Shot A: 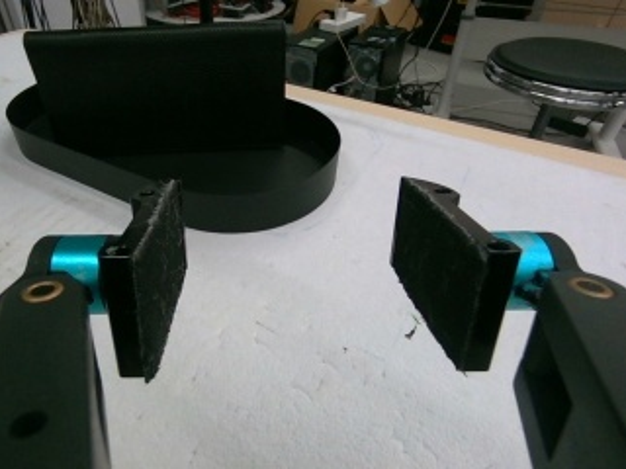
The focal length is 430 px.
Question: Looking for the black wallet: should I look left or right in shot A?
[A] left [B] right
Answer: A

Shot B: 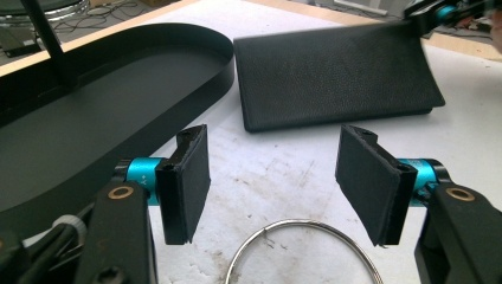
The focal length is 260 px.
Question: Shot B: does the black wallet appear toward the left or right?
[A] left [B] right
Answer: B

